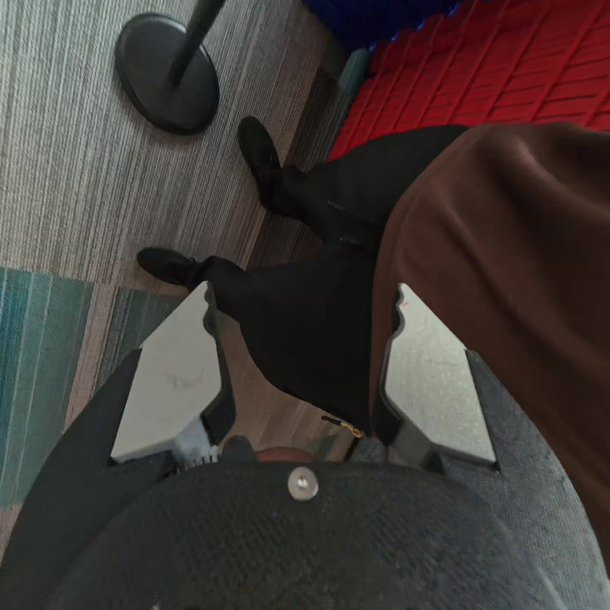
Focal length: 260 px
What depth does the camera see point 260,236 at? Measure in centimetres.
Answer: 101.6 cm
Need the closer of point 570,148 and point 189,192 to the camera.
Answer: point 570,148
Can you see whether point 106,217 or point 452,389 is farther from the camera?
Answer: point 106,217
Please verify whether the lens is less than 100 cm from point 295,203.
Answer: yes
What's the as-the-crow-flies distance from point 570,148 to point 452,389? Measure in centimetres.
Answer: 25.6 cm
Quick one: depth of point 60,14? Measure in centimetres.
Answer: 56.0 cm
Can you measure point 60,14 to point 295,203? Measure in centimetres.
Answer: 65.9 cm
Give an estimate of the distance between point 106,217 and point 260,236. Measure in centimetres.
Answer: 48.4 cm
